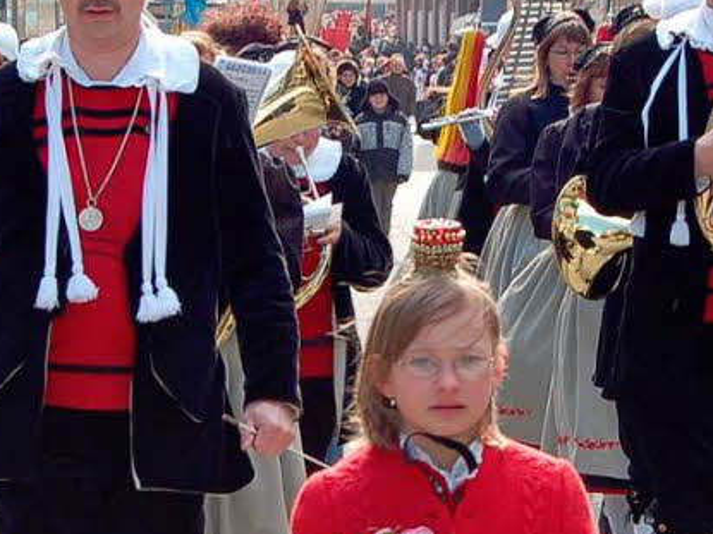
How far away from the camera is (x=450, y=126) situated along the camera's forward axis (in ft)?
38.5

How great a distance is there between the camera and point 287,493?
22.2 ft

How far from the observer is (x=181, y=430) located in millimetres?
4870

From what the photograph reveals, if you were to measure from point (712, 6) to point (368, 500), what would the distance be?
2741 mm

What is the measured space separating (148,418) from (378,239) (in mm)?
2508

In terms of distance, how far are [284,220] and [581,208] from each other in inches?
37.0

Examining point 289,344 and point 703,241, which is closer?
point 289,344

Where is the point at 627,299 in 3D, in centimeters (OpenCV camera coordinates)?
(65, 8, 633)

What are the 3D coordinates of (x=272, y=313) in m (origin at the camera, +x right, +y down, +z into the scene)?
(-0.16, 0.09, 5.05)

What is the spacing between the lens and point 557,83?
954 cm

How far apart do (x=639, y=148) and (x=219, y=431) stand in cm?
175

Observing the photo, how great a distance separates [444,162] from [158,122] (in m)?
7.23

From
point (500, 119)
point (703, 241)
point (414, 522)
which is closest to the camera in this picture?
point (414, 522)

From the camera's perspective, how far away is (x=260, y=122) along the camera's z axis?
6.66m

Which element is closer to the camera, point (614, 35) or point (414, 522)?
point (414, 522)

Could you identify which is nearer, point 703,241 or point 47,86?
point 47,86

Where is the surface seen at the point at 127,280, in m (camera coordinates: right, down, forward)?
(-0.42, 0.03, 4.94)

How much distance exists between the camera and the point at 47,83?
5018mm

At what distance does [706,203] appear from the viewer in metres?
6.16

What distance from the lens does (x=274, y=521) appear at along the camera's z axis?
6557 millimetres

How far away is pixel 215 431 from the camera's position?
4914mm

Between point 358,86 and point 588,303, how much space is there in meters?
11.3

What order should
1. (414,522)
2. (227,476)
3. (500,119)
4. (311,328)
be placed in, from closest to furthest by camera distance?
(414,522) → (227,476) → (311,328) → (500,119)
